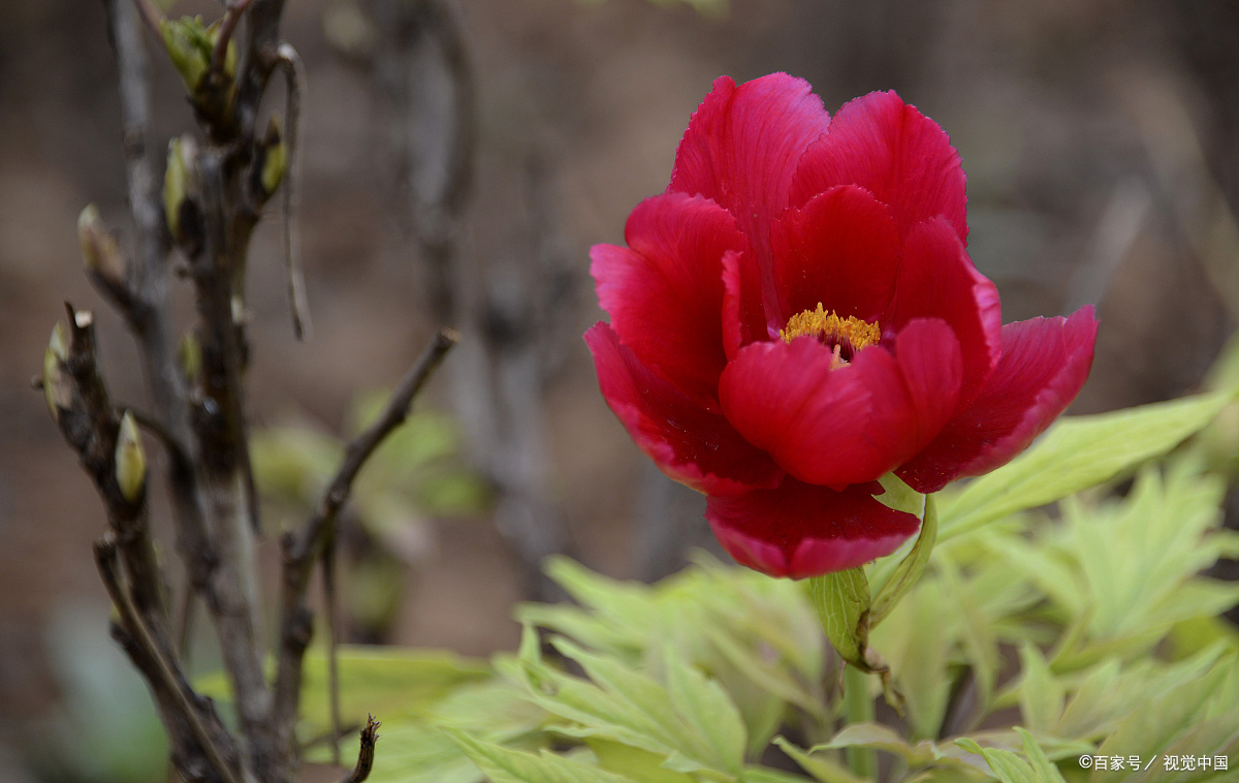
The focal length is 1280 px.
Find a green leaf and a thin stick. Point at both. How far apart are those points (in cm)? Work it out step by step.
Green leaf: pixel (1078, 459), depth ≈ 35.8 cm
Thin stick: pixel (324, 522), depth ≈ 36.5 cm
Gap in the image plane ≈ 21.4 cm
Depth gap = 36.5 - 35.8 = 0.7 cm
Straight-line distance = sqrt(gap in the image plane^2 + depth gap^2) = sqrt(21.4^2 + 0.7^2) = 21.4 cm
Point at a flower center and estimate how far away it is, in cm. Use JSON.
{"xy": [832, 333], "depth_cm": 32.8}
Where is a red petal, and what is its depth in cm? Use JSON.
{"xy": [749, 153], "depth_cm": 32.1}
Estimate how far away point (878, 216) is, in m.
0.32
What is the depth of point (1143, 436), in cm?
35.8
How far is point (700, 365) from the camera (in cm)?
31.3
